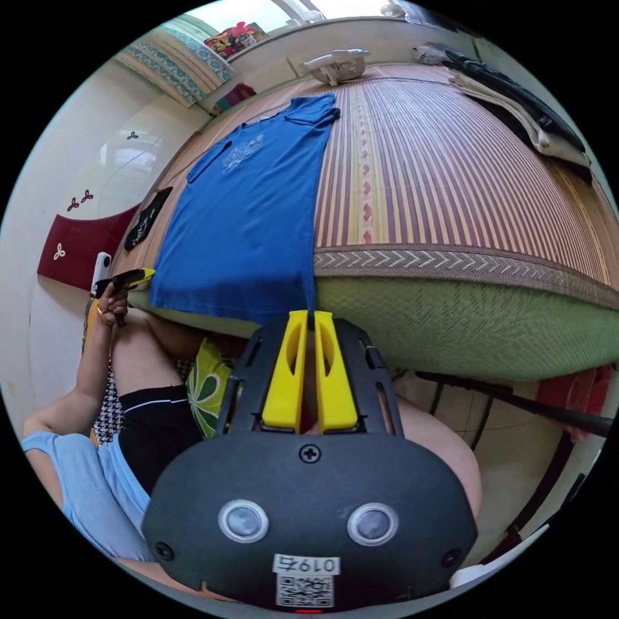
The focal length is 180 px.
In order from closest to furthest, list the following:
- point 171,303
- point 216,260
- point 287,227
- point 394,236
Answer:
point 394,236 < point 287,227 < point 216,260 < point 171,303

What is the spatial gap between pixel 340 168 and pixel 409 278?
24.3 centimetres

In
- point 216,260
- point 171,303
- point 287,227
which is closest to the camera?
point 287,227

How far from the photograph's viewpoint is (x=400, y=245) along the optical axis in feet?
0.632

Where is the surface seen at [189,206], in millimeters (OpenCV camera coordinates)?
(-426, -389, 496)

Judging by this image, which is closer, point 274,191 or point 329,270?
point 329,270

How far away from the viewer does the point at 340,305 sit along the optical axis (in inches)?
9.46

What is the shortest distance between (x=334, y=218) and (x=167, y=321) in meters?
0.807

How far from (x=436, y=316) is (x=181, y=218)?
2.529 ft

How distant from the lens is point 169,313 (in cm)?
53.2

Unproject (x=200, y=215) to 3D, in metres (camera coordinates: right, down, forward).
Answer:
(-0.326, -0.299, 0.441)

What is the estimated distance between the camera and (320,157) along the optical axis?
28.7 cm

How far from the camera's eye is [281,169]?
329 millimetres

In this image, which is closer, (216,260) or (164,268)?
(216,260)

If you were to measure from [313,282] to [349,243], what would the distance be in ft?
0.233

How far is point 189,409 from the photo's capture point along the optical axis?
519 mm

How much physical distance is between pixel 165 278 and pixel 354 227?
0.584 meters

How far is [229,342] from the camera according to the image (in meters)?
0.588

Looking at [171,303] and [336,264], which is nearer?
[336,264]

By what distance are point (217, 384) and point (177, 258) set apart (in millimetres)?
411

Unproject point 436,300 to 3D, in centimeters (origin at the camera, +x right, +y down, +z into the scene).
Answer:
(14.8, -1.7, 18.1)

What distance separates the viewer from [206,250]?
1.263 feet

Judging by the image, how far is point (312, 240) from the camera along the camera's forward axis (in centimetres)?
24.7
